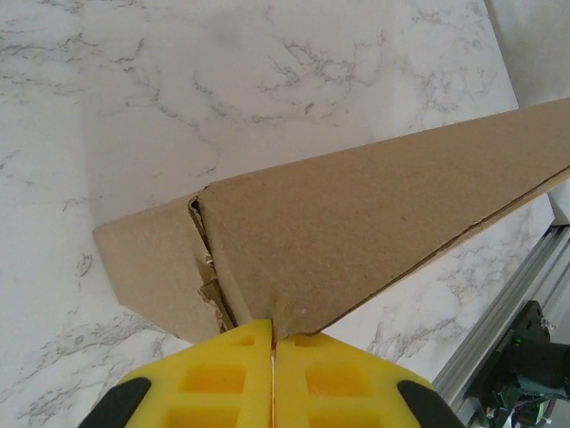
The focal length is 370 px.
left or right from the gripper to the paper box at 376,218: right
Up or down in image to aim the fingers at the paper box at 376,218: up
the paper box at 376,218 camera range: 0.11 meters
